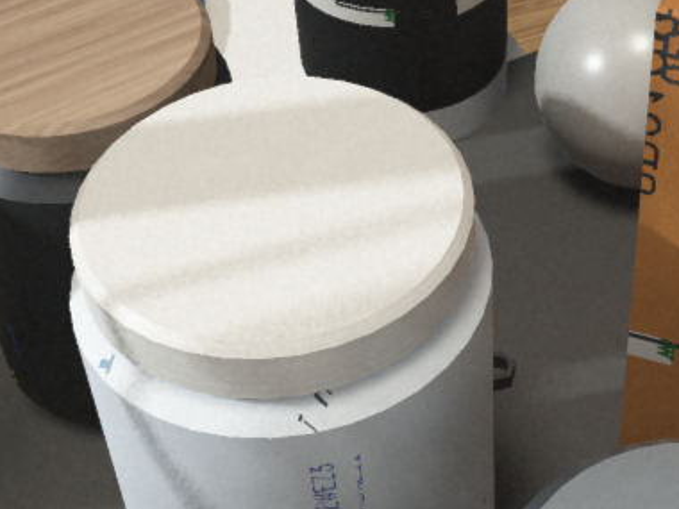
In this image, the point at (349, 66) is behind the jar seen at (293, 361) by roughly twenty-one centimetres.
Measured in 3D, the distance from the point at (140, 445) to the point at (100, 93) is nine centimetres.
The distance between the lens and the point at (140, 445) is thirty centimetres.
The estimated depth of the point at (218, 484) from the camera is thirty centimetres.
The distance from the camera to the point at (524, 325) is forty-four centimetres.
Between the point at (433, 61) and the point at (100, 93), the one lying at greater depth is the point at (433, 61).
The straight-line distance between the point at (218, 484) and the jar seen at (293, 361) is four centimetres.
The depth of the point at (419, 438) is thirty centimetres.
